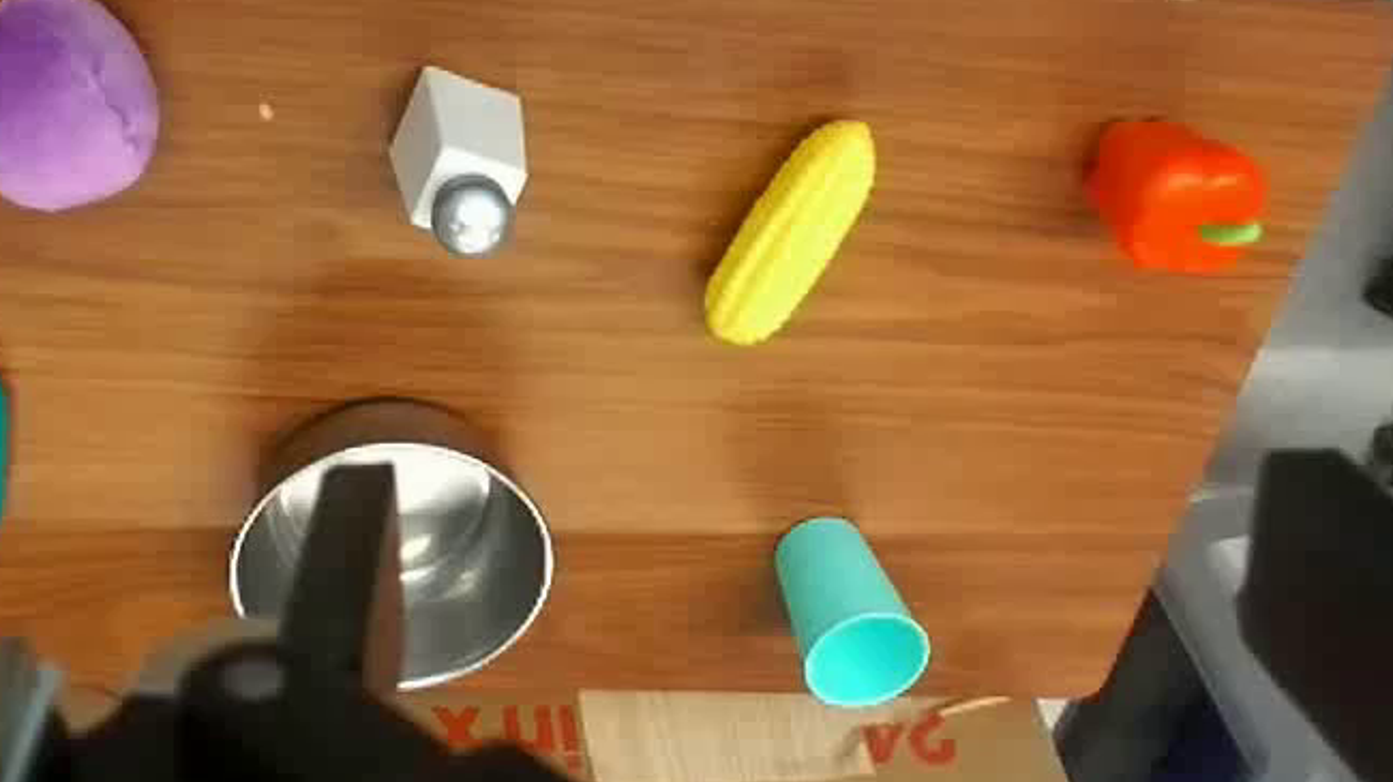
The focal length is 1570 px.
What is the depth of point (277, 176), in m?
0.544
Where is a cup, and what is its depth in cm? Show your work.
Pixel: (851, 620)
Edge pixels: (829, 517), (877, 704)
Apparent span = sqrt((877 - 829)^2 + (704 - 517)^2) = 193 px
Actual span: about 7.9 cm
Depth = focal length * actual span / apparent span = 1570 * 7.9 / 193 = 64.3 cm
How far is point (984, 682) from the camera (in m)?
0.747
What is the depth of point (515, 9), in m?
0.523
